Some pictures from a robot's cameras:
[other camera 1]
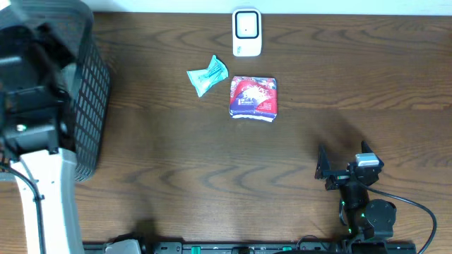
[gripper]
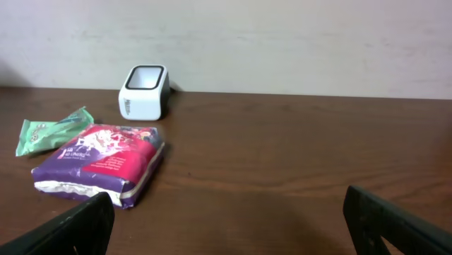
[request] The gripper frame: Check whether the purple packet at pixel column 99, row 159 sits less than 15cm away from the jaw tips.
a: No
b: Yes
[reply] a
